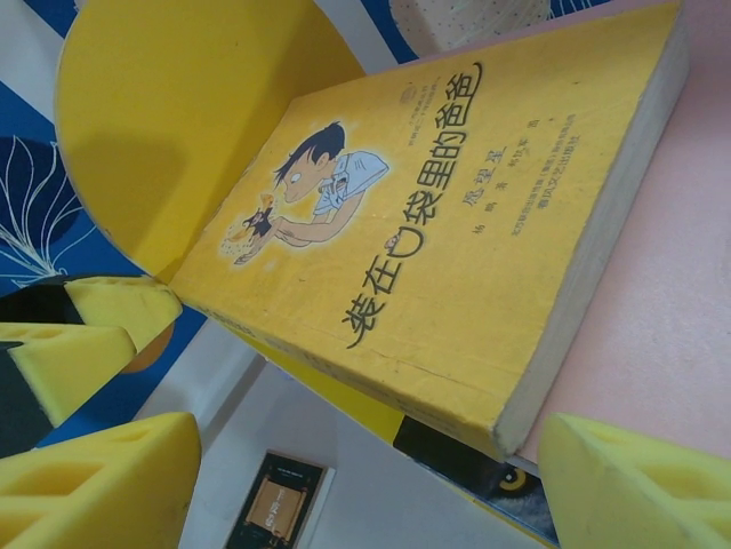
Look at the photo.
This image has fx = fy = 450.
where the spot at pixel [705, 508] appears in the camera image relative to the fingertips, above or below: Below.
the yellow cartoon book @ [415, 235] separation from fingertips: 0.072 meters.
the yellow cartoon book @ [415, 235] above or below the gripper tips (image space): Above.
